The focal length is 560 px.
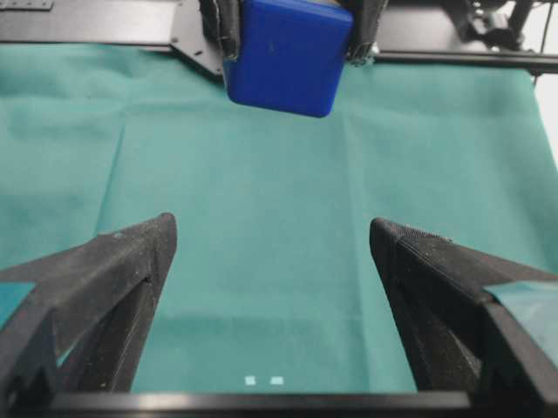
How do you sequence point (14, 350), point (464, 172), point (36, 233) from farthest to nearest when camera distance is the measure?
1. point (464, 172)
2. point (36, 233)
3. point (14, 350)

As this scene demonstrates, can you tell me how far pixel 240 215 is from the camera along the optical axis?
0.529 metres

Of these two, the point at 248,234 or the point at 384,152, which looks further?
the point at 384,152

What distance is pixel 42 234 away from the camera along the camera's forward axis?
506 millimetres

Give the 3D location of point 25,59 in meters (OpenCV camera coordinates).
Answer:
(-0.284, -0.170, 0.643)

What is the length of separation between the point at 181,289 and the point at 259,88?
0.259 metres

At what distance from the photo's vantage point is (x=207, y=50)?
0.648m

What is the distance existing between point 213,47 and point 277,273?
0.303 meters

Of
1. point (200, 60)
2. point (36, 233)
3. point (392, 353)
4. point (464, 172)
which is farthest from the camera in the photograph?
point (200, 60)

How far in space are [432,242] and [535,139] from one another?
545 millimetres

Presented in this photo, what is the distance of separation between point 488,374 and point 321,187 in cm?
45.8

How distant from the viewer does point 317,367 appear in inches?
17.27

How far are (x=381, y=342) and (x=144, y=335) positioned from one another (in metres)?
0.348

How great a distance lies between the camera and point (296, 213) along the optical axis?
0.533m

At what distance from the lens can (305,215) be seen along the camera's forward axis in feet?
1.745

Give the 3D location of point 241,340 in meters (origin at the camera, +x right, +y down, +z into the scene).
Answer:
(-0.023, 0.110, 0.450)

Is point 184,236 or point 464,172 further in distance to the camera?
point 464,172

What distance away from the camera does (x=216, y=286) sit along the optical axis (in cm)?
48.1

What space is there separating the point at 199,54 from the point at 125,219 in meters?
0.232

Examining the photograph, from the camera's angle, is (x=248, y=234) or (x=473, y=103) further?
(x=473, y=103)

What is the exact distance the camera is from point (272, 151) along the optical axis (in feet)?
1.906

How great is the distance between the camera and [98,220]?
518mm

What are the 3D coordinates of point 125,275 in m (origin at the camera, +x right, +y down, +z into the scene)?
(-0.031, 0.015, 0.119)
